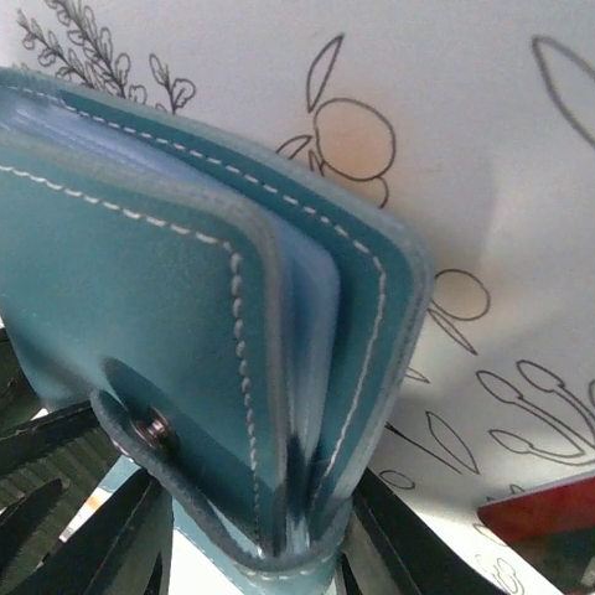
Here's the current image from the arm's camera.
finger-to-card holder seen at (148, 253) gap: 2.2 in.
